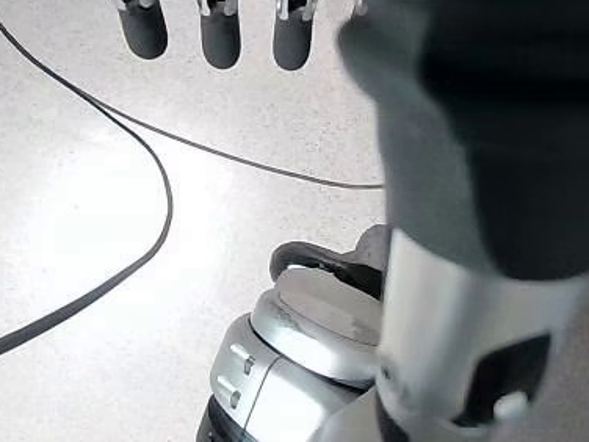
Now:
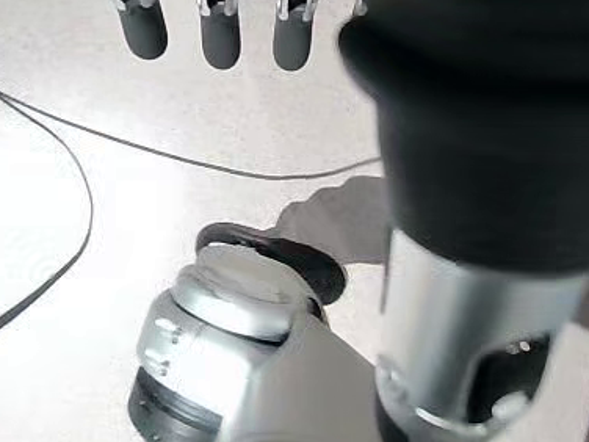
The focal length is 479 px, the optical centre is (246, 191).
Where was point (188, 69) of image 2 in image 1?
[274, 83]
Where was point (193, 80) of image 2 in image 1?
[280, 94]
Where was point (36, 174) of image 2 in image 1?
[122, 181]
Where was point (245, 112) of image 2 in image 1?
[332, 127]
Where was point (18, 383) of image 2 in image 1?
[90, 385]
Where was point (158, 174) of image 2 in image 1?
[239, 187]
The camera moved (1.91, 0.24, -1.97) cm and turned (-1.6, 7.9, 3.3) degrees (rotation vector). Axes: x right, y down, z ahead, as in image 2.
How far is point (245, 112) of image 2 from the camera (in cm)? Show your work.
Match in image 1: (332, 127)
Lens distortion: small
Without the rotation = (332, 127) rotated by (1.6, -7.9, -3.3) degrees = (261, 111)
Parallax in x = 261 - 245 = 16 px
Pixels from centre = 261 - 246 = 15 px
Depth = (focal length × move right - pixels from centre × move ahead) / parallax = (479 × 1.91 - 15 × (-1.97)) / 16 = (914.89 - (-29.55)) / 16 = 944.44 / 16 = 59.0 cm
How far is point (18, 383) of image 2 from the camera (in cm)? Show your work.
Match in image 1: (90, 385)
Lens distortion: small
Without the rotation = (90, 385) rotated by (1.6, -7.9, -3.3) degrees = (27, 391)
Parallax in x = 27 - 18 = 9 px, too small to triangulate
Depth by eye ≈ 60.6 cm
